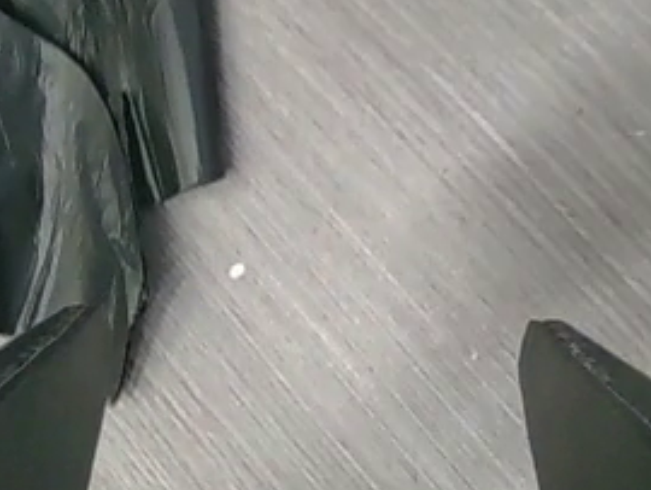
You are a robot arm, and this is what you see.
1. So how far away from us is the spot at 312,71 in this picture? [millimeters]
296 mm
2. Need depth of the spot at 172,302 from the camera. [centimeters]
32.3 cm
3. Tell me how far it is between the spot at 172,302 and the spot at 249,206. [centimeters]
4.5 cm
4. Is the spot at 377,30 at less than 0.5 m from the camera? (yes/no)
yes
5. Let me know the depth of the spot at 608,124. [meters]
0.268 m
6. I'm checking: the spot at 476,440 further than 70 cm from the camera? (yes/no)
no
